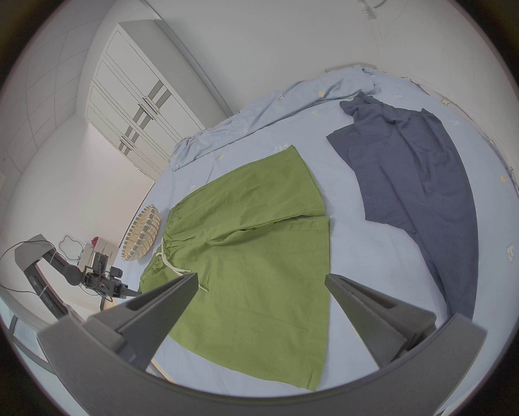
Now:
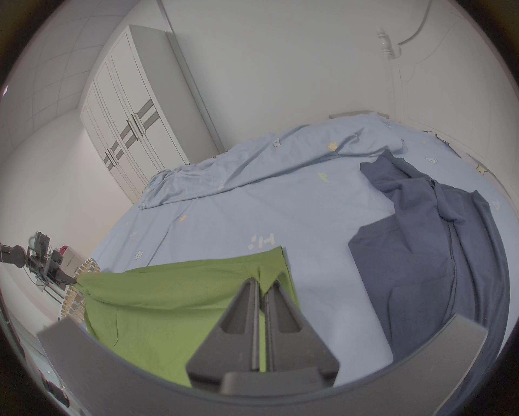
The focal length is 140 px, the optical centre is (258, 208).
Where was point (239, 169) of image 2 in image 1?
[257, 118]
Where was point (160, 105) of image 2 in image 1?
[170, 83]
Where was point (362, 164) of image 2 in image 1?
[341, 102]
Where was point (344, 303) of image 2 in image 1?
[326, 157]
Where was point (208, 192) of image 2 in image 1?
[236, 138]
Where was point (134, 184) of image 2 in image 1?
[153, 161]
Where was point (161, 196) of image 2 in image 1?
[193, 153]
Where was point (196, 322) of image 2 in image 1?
[253, 185]
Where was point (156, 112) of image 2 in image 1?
[167, 90]
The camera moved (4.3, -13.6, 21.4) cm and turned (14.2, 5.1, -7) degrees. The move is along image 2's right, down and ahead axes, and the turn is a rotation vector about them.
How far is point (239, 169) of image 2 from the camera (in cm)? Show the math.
In image 1: (257, 118)
Lens distortion: too large to triangulate
Depth ~ 46.9 cm
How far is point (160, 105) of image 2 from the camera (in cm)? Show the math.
In image 1: (170, 83)
Lens distortion: too large to triangulate
Depth ~ 79.4 cm
